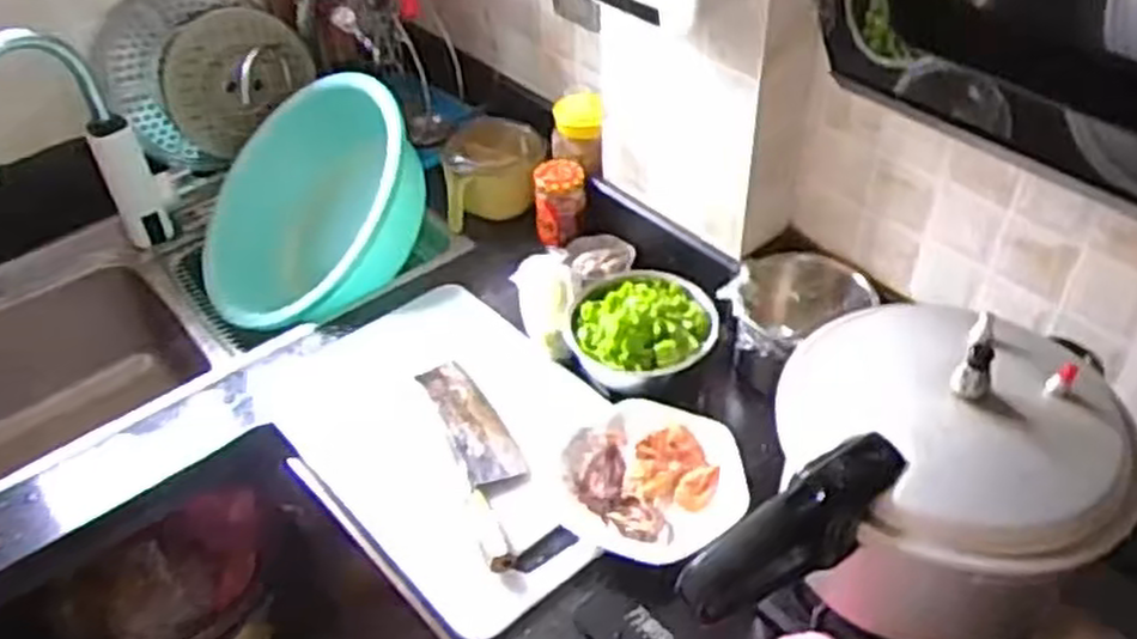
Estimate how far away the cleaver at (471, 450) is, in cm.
101.2
